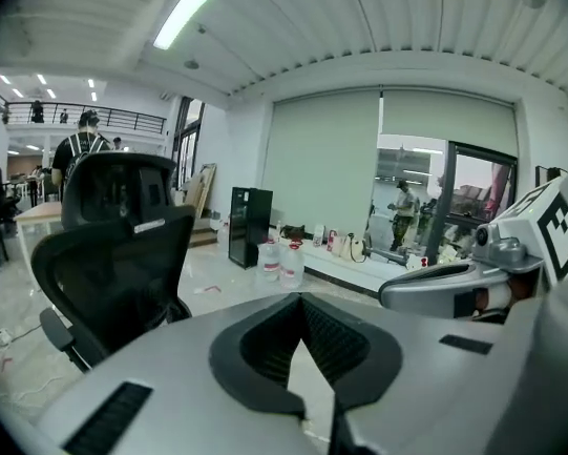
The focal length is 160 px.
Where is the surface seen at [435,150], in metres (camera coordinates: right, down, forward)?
(1.752, -0.881, 1.245)

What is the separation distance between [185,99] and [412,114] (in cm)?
764.0

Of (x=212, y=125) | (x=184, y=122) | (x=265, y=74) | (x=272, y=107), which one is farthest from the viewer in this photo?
(x=184, y=122)

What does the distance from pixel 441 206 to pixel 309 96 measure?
2.406 metres

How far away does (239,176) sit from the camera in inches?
108.10

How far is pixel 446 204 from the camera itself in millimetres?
1273

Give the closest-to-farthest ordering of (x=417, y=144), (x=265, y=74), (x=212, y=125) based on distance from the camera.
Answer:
(x=417, y=144) < (x=265, y=74) < (x=212, y=125)

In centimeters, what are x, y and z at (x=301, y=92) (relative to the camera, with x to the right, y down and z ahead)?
(23.4, -206.4, 194.5)

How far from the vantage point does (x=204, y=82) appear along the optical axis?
2.106 m

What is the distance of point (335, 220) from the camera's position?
2.066m

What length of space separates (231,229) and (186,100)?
6.473 meters

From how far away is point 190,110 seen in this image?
4.521 metres

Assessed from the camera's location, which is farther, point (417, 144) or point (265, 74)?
point (265, 74)

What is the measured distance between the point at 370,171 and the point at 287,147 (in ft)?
4.345

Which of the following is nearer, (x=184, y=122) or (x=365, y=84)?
(x=365, y=84)

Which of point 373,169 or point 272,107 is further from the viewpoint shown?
point 272,107

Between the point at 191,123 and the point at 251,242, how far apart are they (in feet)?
16.321

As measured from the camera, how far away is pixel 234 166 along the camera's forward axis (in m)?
2.813

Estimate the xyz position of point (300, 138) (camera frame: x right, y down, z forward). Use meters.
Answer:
(0.237, -1.352, 2.169)

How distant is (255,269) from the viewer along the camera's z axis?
7.056ft

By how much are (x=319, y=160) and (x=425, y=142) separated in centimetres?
140.0

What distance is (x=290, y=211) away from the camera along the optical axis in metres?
2.435

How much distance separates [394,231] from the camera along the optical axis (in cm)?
169.8
